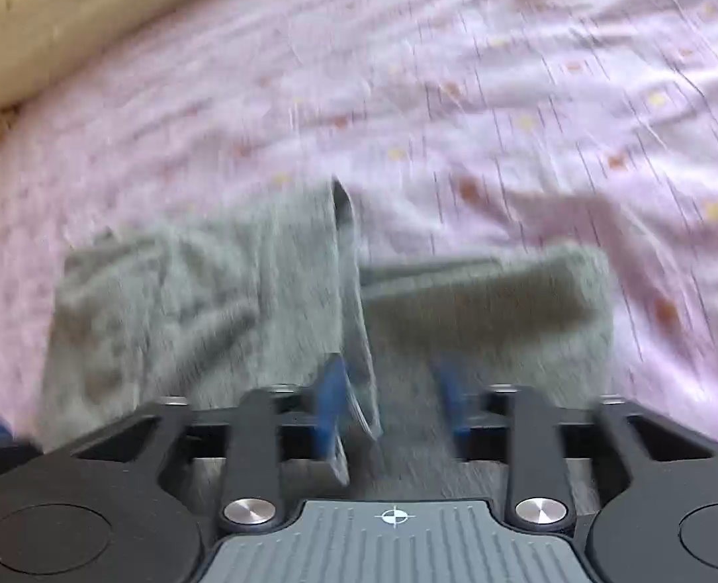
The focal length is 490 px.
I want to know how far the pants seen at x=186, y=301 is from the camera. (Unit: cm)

22.4 cm

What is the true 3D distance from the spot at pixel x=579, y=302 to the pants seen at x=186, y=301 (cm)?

17.3 cm

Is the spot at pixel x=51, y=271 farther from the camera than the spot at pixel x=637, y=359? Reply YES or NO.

YES

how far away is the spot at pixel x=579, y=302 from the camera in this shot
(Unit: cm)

17.6 cm

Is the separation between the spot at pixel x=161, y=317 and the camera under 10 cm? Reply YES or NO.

NO

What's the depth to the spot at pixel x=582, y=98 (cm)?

24.7 cm

